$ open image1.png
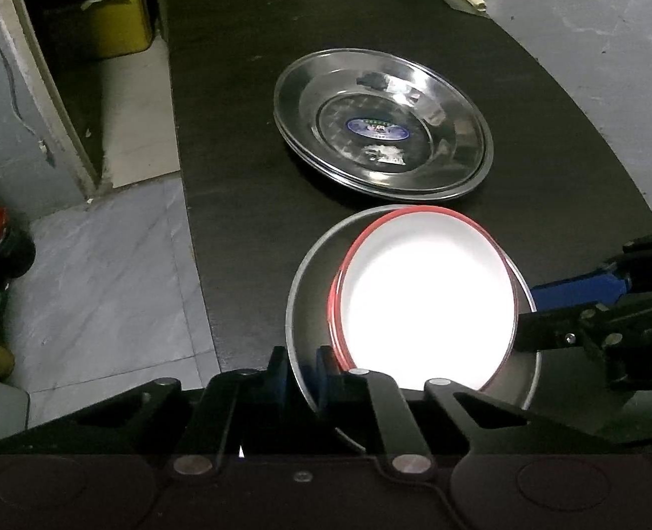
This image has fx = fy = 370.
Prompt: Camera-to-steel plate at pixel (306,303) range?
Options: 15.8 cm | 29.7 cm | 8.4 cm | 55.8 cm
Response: 15.8 cm

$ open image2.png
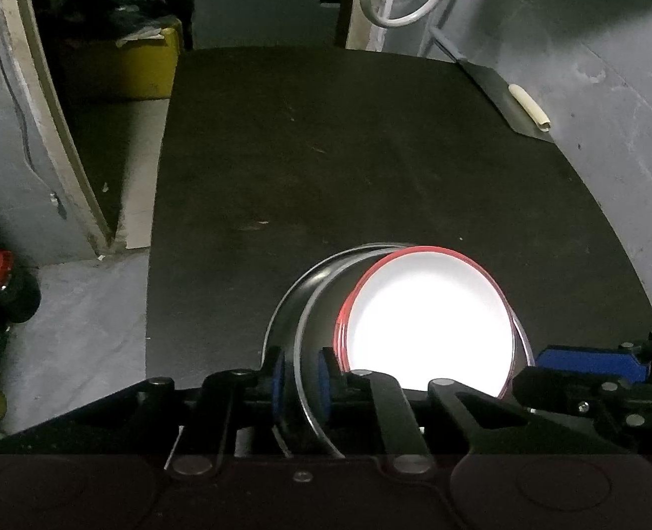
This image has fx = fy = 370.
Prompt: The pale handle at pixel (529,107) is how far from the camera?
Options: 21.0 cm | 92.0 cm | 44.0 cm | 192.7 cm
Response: 44.0 cm

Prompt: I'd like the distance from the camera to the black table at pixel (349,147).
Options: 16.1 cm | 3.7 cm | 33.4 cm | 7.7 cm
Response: 33.4 cm

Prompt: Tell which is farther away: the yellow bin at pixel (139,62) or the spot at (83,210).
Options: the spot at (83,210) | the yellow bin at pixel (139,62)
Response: the yellow bin at pixel (139,62)

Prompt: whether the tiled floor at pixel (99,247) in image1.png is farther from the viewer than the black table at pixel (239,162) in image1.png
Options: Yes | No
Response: Yes

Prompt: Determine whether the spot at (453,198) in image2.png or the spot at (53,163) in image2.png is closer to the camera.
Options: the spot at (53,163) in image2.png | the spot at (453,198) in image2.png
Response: the spot at (453,198) in image2.png

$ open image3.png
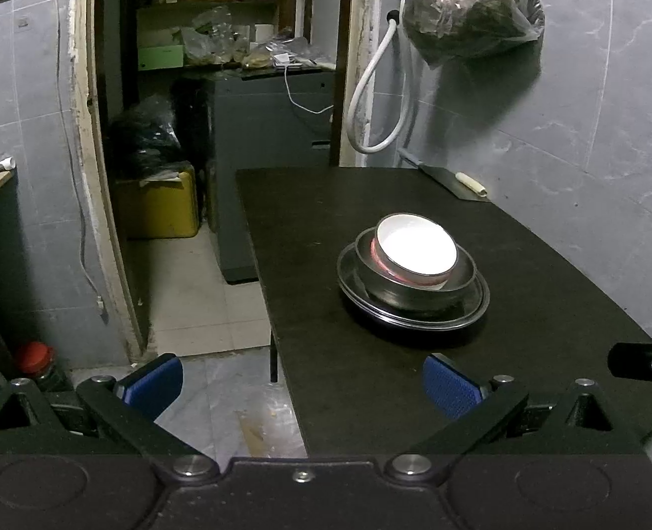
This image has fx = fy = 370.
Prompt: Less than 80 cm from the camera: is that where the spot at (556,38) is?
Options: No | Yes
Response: Yes

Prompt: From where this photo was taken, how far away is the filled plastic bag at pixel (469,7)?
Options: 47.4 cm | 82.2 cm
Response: 47.4 cm

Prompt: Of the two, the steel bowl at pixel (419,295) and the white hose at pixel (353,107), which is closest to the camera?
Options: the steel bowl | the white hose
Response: the steel bowl

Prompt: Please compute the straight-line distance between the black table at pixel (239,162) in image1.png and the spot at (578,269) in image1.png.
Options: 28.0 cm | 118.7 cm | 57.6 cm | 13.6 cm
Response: 28.0 cm

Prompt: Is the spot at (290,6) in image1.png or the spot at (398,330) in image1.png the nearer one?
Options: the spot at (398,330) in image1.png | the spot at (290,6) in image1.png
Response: the spot at (398,330) in image1.png

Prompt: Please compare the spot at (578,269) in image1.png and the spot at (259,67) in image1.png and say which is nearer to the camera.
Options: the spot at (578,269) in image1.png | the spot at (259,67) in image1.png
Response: the spot at (578,269) in image1.png

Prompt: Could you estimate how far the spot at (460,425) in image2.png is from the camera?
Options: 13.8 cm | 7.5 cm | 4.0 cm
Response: 7.5 cm

